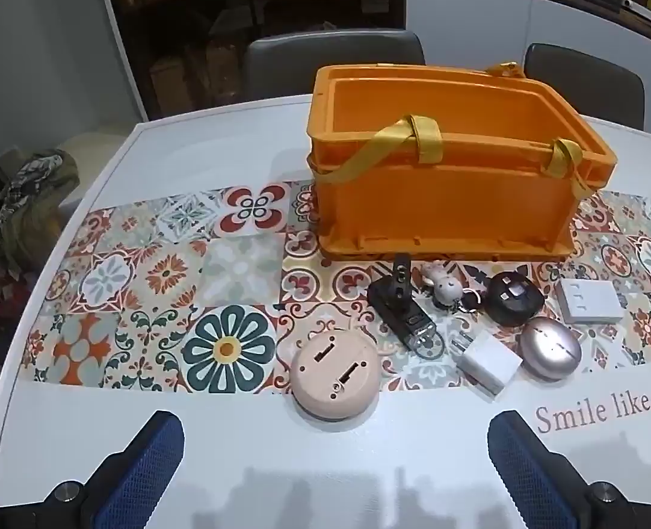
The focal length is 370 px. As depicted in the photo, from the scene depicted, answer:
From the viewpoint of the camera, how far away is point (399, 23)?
2.910 feet

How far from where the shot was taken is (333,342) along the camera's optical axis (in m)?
0.28

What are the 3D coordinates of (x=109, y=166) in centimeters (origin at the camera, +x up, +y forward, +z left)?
(19.5, 59.6, 40.3)

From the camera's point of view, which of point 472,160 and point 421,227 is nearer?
point 472,160

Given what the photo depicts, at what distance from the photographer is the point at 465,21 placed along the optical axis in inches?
33.36

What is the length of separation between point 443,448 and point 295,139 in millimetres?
482

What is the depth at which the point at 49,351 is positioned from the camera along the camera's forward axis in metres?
0.34

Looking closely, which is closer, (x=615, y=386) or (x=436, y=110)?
(x=615, y=386)

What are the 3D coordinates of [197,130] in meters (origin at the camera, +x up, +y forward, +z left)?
(0.253, 0.631, 0.237)

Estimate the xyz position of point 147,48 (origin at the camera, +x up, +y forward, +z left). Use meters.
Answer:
(0.763, 1.012, 0.606)

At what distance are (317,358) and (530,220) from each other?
25.7 centimetres

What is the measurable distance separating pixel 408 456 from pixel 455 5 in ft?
3.58

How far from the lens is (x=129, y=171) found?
1.868 ft

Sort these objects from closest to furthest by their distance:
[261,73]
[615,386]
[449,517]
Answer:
[449,517], [615,386], [261,73]

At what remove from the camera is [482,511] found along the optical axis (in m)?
0.22

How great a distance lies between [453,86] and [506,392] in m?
0.35

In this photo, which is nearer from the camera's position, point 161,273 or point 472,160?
point 472,160

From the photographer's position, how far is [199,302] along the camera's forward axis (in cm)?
36.6

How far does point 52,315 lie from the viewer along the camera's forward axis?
375mm

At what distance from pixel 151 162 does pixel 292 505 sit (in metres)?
0.57

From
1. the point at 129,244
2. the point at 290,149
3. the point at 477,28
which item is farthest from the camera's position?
the point at 477,28

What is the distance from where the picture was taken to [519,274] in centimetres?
33.1

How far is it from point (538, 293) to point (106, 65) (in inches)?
66.79
